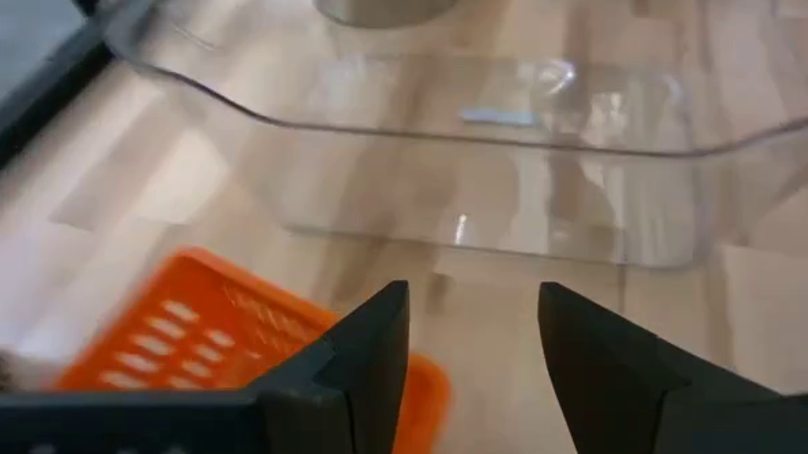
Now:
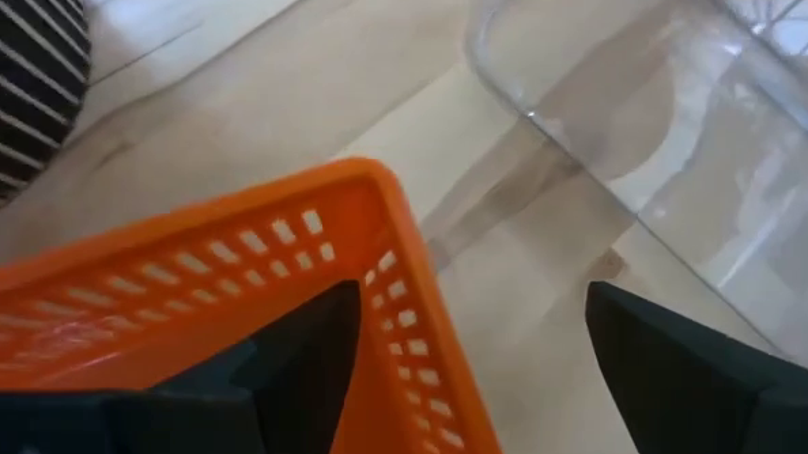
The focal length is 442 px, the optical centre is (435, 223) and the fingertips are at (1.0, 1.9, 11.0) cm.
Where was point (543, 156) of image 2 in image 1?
[357, 248]
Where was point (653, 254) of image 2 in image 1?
[471, 260]
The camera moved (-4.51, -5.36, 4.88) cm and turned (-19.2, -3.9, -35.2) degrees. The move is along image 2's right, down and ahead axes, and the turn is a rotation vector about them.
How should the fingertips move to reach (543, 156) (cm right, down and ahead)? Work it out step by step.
Match in image 1: (357, 248)
Lens distortion: small
Without the rotation = (357, 248) rotated by (19.2, 3.9, 35.2) degrees = (428, 63)
Parallax in x = 428 - 543 = -115 px
Pixels from centre = 428 - 435 = -7 px
Depth = (focal length · move right - pixels from centre · move ahead) / parallax = (442 · (-4.51) - (-7) · 4.88) / (-115) = (-1993.42 - (-34.16)) / (-115) = -1959.26 / (-115) = 17.0 cm
Right of the camera = (x - centre x) · depth / focal length = (543 - 435) · 17.0 / 442 = 4.2 cm
Down from the camera = (y - centre y) · depth / focal length = (156 - 223) · 17.0 / 442 = -2.6 cm
Offset = (right, down, depth) - fingertips = (4.2, -2.6, 17.0) - (1.0, 1.9, 11.0) = (3.2, -4.5, 6.0) cm
Between the fingers? no
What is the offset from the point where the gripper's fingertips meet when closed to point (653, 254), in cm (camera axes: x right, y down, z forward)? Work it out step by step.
Match in image 1: (471, 260)
Lens distortion: small
Without the rotation = (471, 260) rotated by (19.2, 3.9, 35.2) degrees = (517, 143)
Parallax in x = 517 - 653 = -136 px
Pixels from centre = 517 - 435 = 82 px
Depth = (focal length · move right - pixels from centre · move ahead) / parallax = (442 · (-4.51) - 82 · 4.88) / (-136) = (-1993.42 - 400.16) / (-136) = -2393.58 / (-136) = 17.6 cm
Right of the camera = (x - centre x) · depth / focal length = (653 - 435) · 17.6 / 442 = 8.7 cm
Down from the camera = (y - centre y) · depth / focal length = (254 - 223) · 17.6 / 442 = 1.2 cm
Offset = (right, down, depth) - fingertips = (8.7, 1.2, 17.6) - (1.0, 1.9, 11.0) = (7.7, -0.7, 6.6) cm
Between the fingers? no
